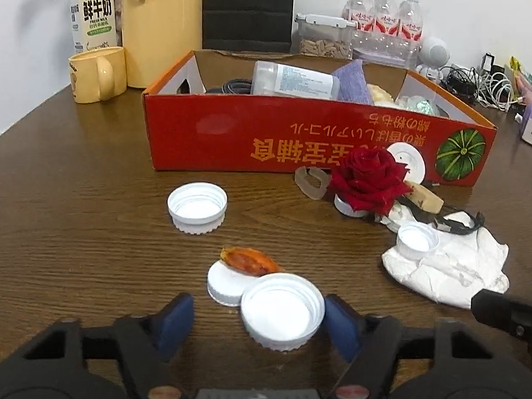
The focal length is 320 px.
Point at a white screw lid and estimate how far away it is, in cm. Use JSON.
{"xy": [227, 284], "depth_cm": 16.8}
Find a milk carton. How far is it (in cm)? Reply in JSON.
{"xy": [93, 20], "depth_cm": 45.1}
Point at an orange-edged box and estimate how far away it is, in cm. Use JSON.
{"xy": [196, 131], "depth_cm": 24.5}
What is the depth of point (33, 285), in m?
0.167
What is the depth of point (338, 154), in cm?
26.1
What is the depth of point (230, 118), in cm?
23.8
